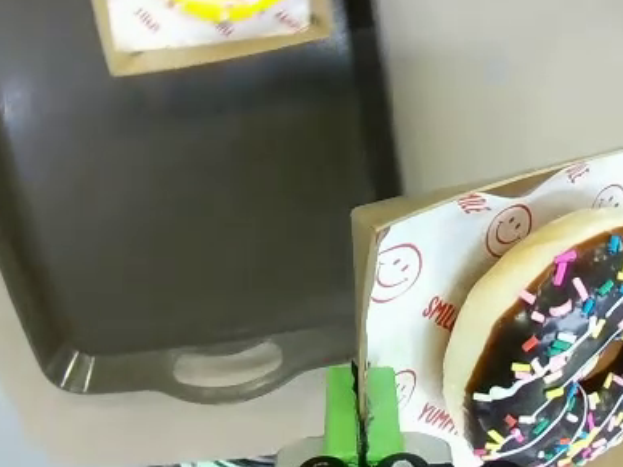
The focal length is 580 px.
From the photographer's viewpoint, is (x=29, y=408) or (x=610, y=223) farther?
(x=29, y=408)

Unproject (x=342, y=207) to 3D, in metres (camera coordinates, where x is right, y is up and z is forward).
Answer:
(0.021, 0.017, 0.387)

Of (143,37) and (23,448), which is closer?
(143,37)

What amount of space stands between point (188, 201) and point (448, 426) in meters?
0.26

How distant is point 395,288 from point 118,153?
278mm

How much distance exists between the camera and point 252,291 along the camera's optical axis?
1.340 ft

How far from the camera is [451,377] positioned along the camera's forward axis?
0.15m

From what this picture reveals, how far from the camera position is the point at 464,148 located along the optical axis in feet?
1.23

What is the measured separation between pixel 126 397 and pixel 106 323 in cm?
7.1

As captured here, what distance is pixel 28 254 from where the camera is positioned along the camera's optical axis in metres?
0.39

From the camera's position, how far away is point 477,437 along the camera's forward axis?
0.15m

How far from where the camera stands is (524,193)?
0.490 ft

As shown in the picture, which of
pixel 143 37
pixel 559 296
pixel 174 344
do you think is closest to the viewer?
pixel 559 296

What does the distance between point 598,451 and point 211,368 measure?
31.3 cm

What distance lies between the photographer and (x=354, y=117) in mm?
364

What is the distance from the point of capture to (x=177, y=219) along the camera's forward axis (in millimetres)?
387

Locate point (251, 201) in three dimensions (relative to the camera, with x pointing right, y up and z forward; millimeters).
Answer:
(-40, 21, 383)

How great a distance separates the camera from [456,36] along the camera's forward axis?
0.35 metres

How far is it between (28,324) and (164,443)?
0.513 ft

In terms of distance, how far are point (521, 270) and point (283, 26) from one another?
0.792ft

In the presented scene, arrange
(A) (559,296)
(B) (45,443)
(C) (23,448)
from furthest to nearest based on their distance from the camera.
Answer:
(C) (23,448) → (B) (45,443) → (A) (559,296)

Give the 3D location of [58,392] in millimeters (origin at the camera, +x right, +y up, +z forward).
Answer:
(-214, -133, 447)

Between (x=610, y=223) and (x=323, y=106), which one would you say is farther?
(x=323, y=106)
